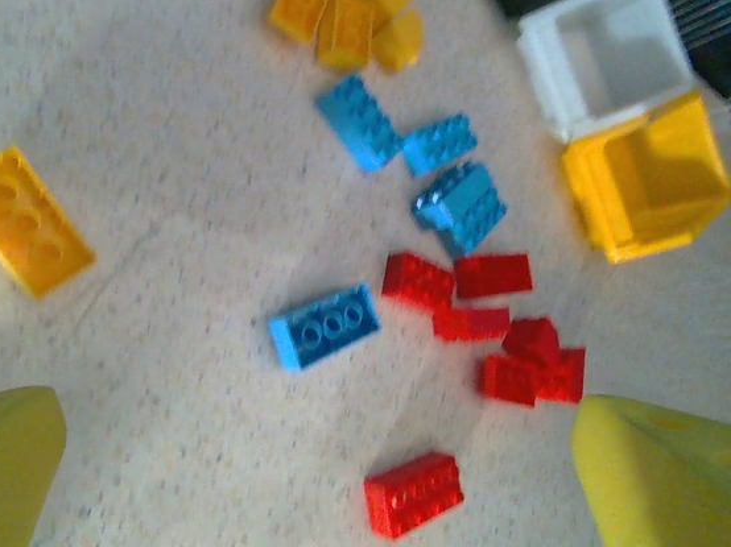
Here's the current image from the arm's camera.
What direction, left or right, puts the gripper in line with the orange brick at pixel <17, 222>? Looks like left.
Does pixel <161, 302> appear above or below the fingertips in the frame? In the frame, pixel <161, 302> is above the fingertips.
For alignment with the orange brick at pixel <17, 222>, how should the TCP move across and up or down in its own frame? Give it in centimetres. The sideways and vertical offset from the gripper's axis to the orange brick at pixel <17, 222> is 13.3 centimetres left and 2.7 centimetres down.
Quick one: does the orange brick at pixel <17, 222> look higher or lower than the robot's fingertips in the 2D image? The orange brick at pixel <17, 222> is higher in the 2D image.
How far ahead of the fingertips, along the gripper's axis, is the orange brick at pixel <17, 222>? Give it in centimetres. The orange brick at pixel <17, 222> is 13.3 centimetres ahead.
